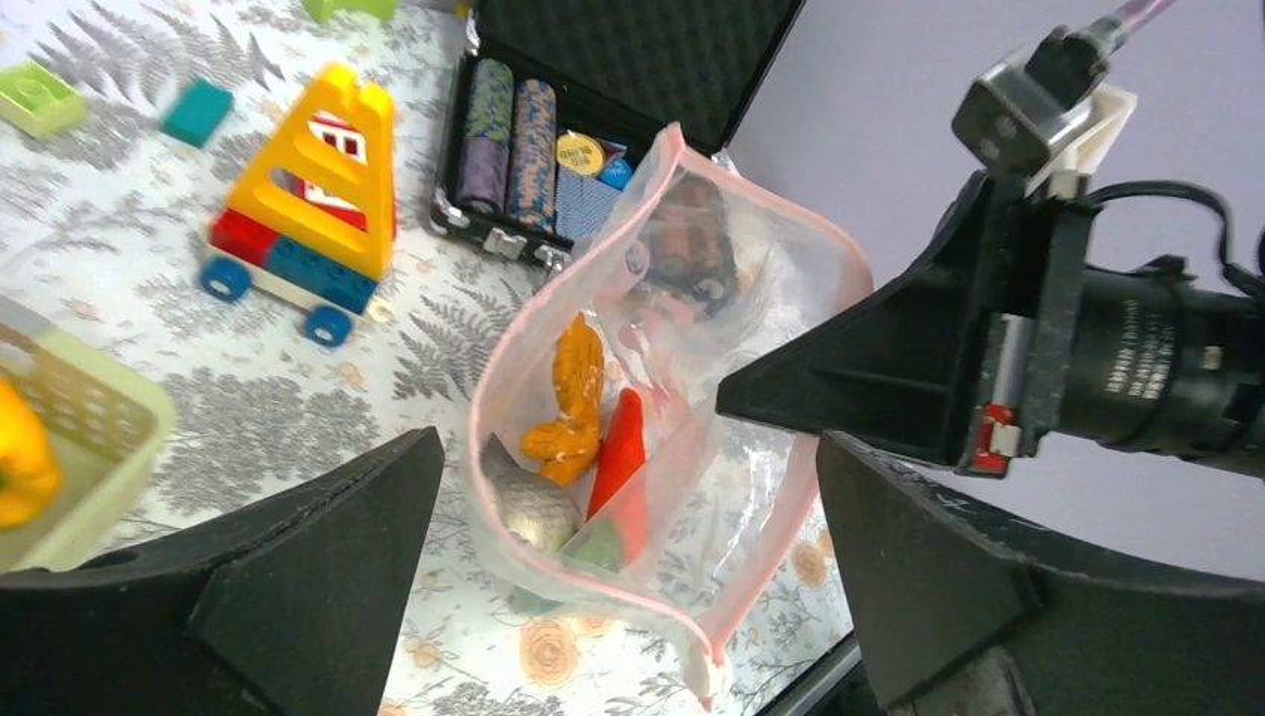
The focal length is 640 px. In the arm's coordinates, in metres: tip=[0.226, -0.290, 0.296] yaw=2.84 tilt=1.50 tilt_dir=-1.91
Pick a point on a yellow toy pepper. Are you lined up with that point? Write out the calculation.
Yellow toy pepper: at (29, 463)
Spot straight below the gripper: (352, 653)
Offset right in the image ~ -0.154 m
Offset up in the image ~ 0.046 m
Image right, in the arm's axes = (cos(yaw), sin(yaw)) = (cos(2.84), sin(2.84)) = (-0.955, 0.297)
Image up, in the arm's axes = (-sin(yaw), cos(yaw)) = (-0.297, -0.955)
Move = offset right * image right + offset up * image up = -0.154 * (-0.955, 0.297) + 0.046 * (-0.297, -0.955) = (0.133, -0.090) m
New position = tip + move = (0.226, -0.290) + (0.133, -0.090) = (0.359, -0.380) m
Distance to move = sqrt(0.133**2 + (-0.090)**2) = 0.161 m
Lined up (within 0.02 m)? 0.161 >= 0.02, so no
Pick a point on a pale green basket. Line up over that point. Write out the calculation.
Pale green basket: at (108, 413)
Spot straight below the gripper: (352, 653)
Offset right in the image ~ -0.139 m
Offset up in the image ~ 0.075 m
Image right, in the arm's axes = (cos(yaw), sin(yaw)) = (cos(2.84), sin(2.84)) = (-0.955, 0.297)
Image up, in the arm's axes = (-sin(yaw), cos(yaw)) = (-0.297, -0.955)
Move = offset right * image right + offset up * image up = -0.139 * (-0.955, 0.297) + 0.075 * (-0.297, -0.955) = (0.110, -0.113) m
New position = tip + move = (0.226, -0.290) + (0.110, -0.113) = (0.336, -0.403) m
Distance to move = sqrt(0.110**2 + (-0.113)**2) = 0.158 m
Lined up before moving (within 0.02 m)? 0.158 >= 0.02, so no
